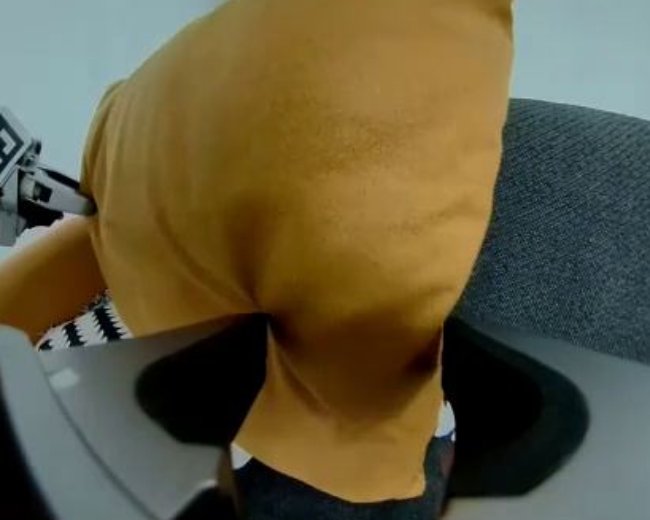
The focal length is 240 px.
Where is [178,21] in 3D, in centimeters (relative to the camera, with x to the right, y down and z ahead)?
(-28.8, -40.3, 26.8)

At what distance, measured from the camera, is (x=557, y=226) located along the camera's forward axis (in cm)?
12.1

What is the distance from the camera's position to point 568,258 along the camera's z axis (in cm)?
12.2

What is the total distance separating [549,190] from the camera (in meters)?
0.12

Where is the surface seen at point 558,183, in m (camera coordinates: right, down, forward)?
(0.157, -0.043, 0.111)

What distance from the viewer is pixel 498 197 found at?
13.8 centimetres

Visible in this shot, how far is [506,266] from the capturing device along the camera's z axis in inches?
5.94

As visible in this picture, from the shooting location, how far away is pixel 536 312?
14.9cm

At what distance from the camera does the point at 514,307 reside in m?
0.16

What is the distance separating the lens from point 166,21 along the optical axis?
283mm

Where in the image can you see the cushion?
[307, 172]
